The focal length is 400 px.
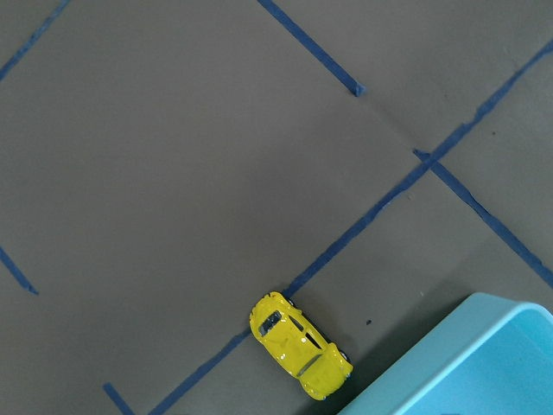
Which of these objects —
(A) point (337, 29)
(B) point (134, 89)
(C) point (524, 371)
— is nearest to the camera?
(C) point (524, 371)

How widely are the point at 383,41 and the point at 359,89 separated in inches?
2.15

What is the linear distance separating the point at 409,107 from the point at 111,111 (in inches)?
12.68

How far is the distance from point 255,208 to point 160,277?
12.6 centimetres

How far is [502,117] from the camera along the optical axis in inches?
15.08

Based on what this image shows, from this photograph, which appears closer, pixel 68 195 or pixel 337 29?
pixel 337 29

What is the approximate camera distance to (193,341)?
0.42 meters

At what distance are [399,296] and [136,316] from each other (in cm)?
27.3

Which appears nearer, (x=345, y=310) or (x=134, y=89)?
(x=345, y=310)

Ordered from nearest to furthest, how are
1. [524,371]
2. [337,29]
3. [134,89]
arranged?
[524,371]
[337,29]
[134,89]

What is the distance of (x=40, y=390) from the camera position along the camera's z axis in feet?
1.43

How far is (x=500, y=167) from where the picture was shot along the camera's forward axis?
1.248ft

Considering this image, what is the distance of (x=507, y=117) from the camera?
1.255 ft

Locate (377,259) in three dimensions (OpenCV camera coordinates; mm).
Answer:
(98, 53, 393)

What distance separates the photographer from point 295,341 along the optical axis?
367 millimetres

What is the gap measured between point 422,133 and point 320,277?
0.17m

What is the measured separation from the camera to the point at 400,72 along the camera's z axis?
401 millimetres

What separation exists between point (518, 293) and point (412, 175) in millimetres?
146

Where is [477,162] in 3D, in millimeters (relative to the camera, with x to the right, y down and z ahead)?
(192, -42, 384)

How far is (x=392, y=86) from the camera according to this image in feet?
1.32

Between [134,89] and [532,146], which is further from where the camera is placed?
[134,89]

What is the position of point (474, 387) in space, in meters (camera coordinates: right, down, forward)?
(0.183, 0.168, 0.369)

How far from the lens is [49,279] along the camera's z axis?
445 mm
